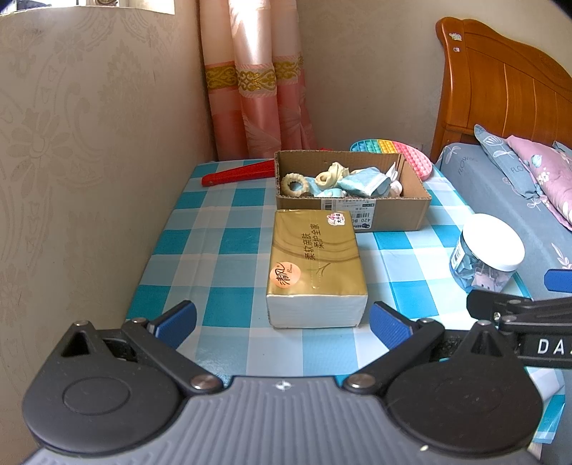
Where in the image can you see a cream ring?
(293,184)

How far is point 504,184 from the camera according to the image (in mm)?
702

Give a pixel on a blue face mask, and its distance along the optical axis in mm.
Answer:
(361, 182), 344 mm

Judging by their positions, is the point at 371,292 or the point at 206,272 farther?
the point at 206,272

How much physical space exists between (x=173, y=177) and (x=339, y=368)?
41.2 centimetres

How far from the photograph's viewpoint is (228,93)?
58.3 cm

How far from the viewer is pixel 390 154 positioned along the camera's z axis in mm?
424

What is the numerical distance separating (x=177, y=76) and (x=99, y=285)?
41.1 cm

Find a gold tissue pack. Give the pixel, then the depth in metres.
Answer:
[316, 263], 0.258 metres

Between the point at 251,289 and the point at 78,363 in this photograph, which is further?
the point at 251,289

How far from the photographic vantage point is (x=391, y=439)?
0.041m

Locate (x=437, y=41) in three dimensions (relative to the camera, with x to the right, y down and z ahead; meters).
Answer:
(0.699, -0.902, 0.797)

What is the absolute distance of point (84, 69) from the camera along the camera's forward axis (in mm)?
176

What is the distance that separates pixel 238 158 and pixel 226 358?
575mm

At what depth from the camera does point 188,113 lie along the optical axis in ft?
1.638

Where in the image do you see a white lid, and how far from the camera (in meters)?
(486, 252), 0.244 meters

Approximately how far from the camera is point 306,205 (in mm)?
340

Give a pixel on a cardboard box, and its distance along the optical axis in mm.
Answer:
[393, 211], 349 mm

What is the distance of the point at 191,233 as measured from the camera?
0.395m

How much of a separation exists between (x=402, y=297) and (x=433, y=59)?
1198 millimetres

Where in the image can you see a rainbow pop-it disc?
[417, 162]

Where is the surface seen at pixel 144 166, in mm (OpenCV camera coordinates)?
(-203, -108, 343)

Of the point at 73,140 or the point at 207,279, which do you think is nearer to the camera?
the point at 73,140
